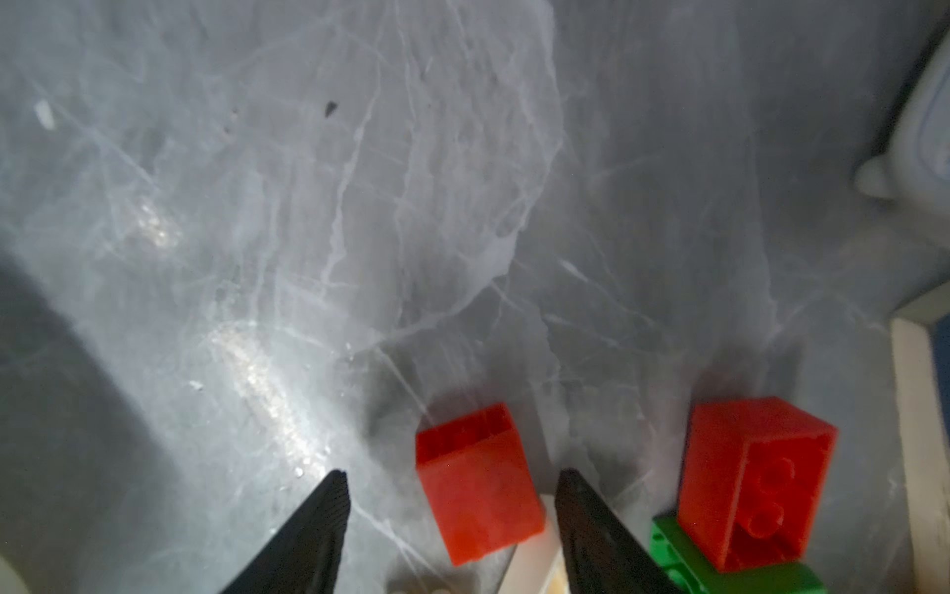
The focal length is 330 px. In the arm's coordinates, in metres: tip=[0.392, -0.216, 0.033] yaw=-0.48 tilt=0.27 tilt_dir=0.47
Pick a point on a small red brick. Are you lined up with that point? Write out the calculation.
Small red brick: pixel (478, 483)
Going straight down, the gripper lands at: (455, 485)
Gap right in the image ~ 0.007 m
Gap up in the image ~ 0.000 m
Image right, in the arm's axes = (cos(yaw), sin(yaw)) = (cos(-0.48), sin(-0.48)) = (0.887, -0.462)
Image up, in the arm's axes = (-sin(yaw), cos(yaw)) = (0.462, 0.887)
Move = gap right * image right + gap up * image up = 0.007 * (0.887, -0.462) + 0.000 * (0.462, 0.887) = (0.006, -0.003) m
Goal = tip + move = (0.392, -0.216) + (0.006, -0.003) = (0.398, -0.219) m
Length of the move = sqrt(0.006**2 + (-0.003)**2) = 0.007 m
Lined up (within 0.02 m)? 0.007 < 0.02, so yes
